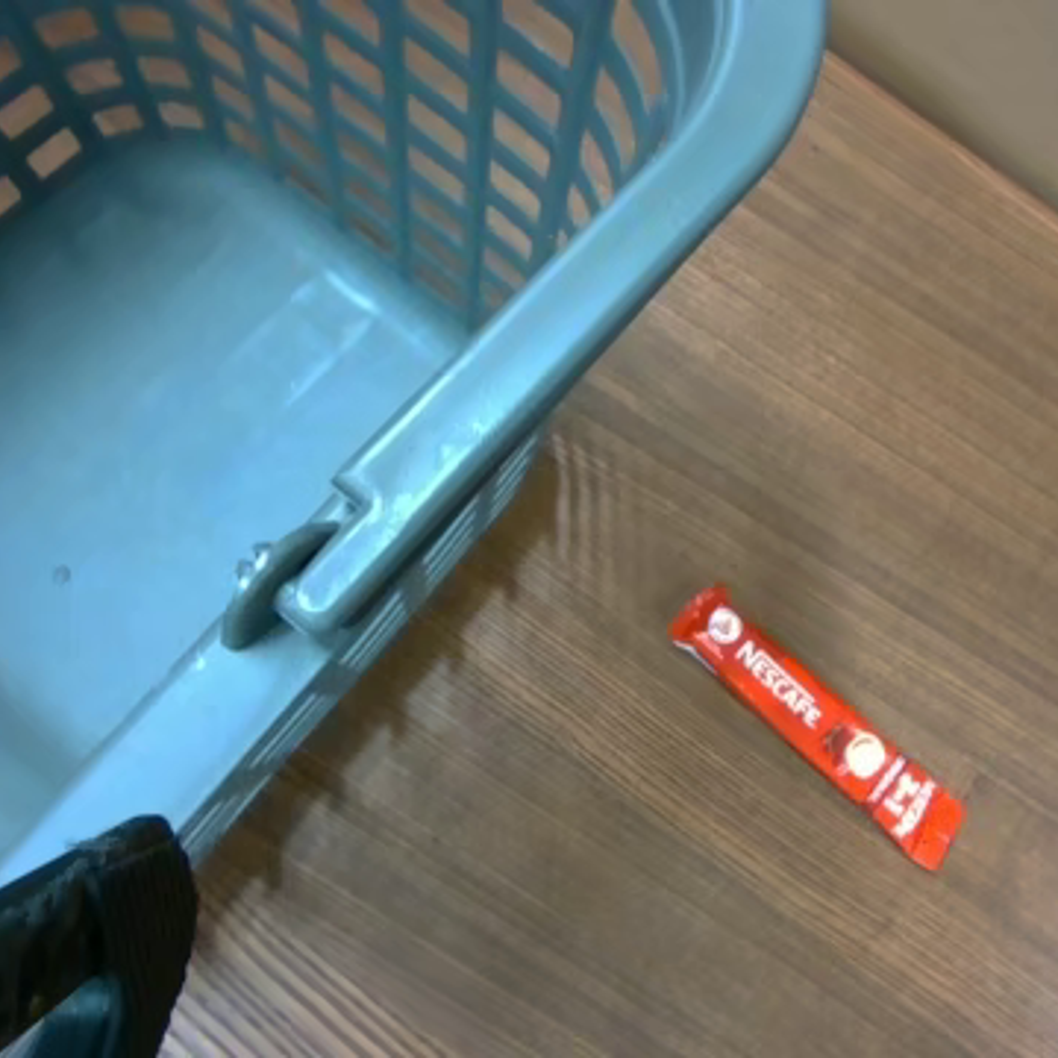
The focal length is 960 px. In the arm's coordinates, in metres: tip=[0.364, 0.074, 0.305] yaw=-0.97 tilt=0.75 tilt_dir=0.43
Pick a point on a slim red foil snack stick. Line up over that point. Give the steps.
Slim red foil snack stick: pixel (918, 812)
Going straight down, the gripper lands at: (547, 817)
Offset right in the picture ≈ 0.161 m
Offset up in the picture ≈ 0.002 m
Picture right, in the arm's axes = (cos(yaw), sin(yaw)) = (cos(-0.97), sin(-0.97)) = (0.565, -0.825)
Picture up, in the arm's axes = (-sin(yaw), cos(yaw)) = (0.825, 0.565)
Move = offset right × picture right + offset up × picture up = 0.161 × (0.565, -0.825) + 0.002 × (0.825, 0.565) = (0.093, -0.132) m
Goal = tip + move = (0.364, 0.074) + (0.093, -0.132) = (0.457, -0.058) m
Length of the move = √(0.093² + (-0.132)²) = 0.161 m
Lined up to begin with (within 0.02 m)? 0.161 ≥ 0.02, so no
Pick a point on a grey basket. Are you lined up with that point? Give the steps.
Grey basket: pixel (192, 263)
Going straight down, the gripper lands at: (547, 817)
Offset right in the picture ≈ -0.161 m
Offset up in the picture ≈ 0.225 m
Picture right, in the arm's axes = (cos(yaw), sin(yaw)) = (cos(-0.97), sin(-0.97)) = (0.565, -0.825)
Picture up, in the arm's axes = (-sin(yaw), cos(yaw)) = (0.825, 0.565)
Move = offset right × picture right + offset up × picture up = -0.161 × (0.565, -0.825) + 0.225 × (0.825, 0.565) = (0.095, 0.260) m
Goal = tip + move = (0.364, 0.074) + (0.095, 0.260) = (0.459, 0.334) m
Length of the move = √(0.095² + 0.260²) = 0.277 m
Lined up (within 0.02 m)? 0.277 ≥ 0.02, so no
